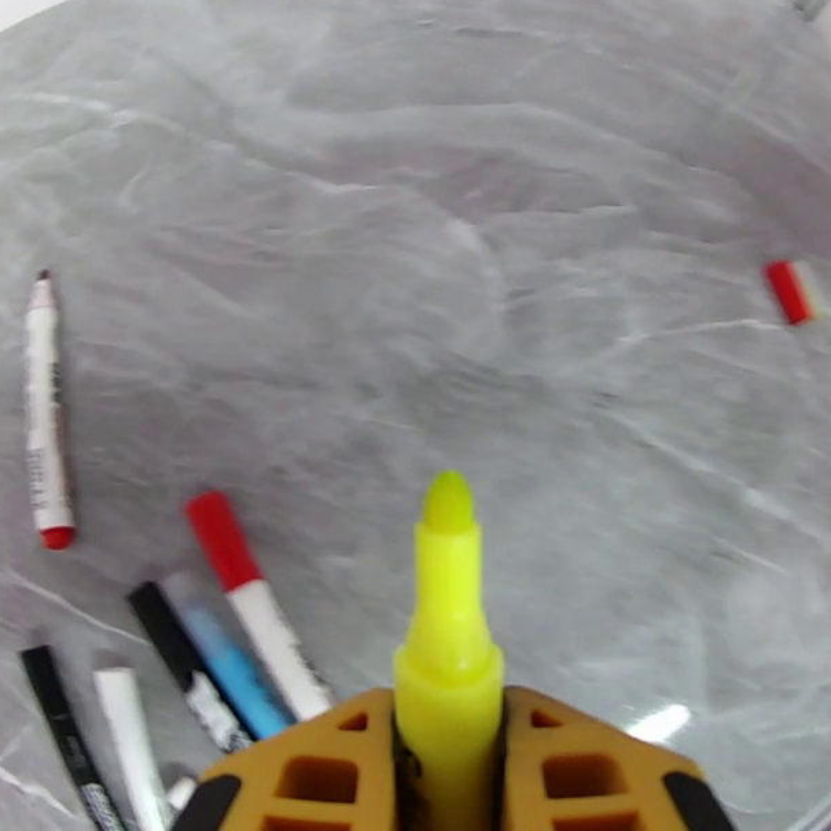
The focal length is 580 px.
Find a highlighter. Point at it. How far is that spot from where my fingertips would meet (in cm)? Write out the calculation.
Where the fingertips would meet: at (471, 711), depth: about 9.0 cm
Highlighter: at (447, 664), depth: about 6.6 cm
Forward = object depth - fingertip depth = 6.6 - 9.0 = -2.4 cm
Right of the fingertips: about -0.4 cm
Down from the fingertips: about -2.0 cm
Distance = sqrt(forward^2 + right^2 + down^2) = sqrt((-2.4)^2 + (-0.4)^2 + (-2.0)^2) = 3.1 cm
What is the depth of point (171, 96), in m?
0.254
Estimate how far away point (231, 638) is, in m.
0.197
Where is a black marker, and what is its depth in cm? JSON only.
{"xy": [39, 664], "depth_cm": 17.2}
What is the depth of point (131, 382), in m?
0.218
